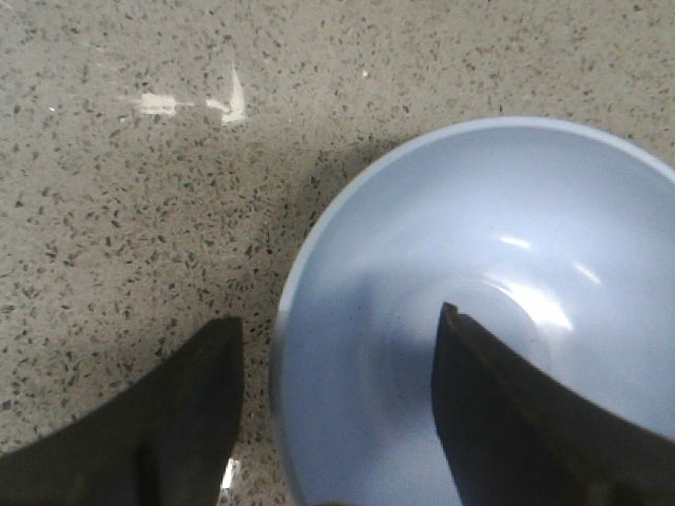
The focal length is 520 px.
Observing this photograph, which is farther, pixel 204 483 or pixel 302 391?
pixel 302 391

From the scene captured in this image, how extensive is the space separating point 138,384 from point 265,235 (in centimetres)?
10.2

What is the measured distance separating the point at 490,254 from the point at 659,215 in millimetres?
52

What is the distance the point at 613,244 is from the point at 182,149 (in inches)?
5.89

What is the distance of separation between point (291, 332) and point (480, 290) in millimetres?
84

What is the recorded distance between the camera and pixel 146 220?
18.0 centimetres

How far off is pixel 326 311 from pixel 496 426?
73 millimetres

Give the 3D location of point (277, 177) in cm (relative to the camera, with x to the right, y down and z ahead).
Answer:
(-2.2, -1.9, 18.8)

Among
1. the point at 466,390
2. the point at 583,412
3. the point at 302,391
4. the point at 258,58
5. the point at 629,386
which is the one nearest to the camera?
the point at 583,412

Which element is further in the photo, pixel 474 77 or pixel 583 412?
pixel 474 77

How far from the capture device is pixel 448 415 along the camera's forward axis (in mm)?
108

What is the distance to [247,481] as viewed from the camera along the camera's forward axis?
168mm

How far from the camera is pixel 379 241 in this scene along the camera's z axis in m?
0.16

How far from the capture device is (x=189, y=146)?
187 millimetres

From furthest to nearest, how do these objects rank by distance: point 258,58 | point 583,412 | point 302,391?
1. point 258,58
2. point 302,391
3. point 583,412

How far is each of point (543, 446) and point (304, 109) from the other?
150mm

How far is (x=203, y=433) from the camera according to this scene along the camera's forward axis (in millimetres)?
89

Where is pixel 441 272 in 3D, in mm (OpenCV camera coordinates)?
(36, 15, 182)

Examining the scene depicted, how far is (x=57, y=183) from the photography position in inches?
7.07

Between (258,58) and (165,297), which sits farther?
(258,58)

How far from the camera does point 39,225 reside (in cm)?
17.6

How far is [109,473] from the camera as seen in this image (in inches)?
2.43

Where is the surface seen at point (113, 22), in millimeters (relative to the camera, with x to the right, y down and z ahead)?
(-83, -77, 193)
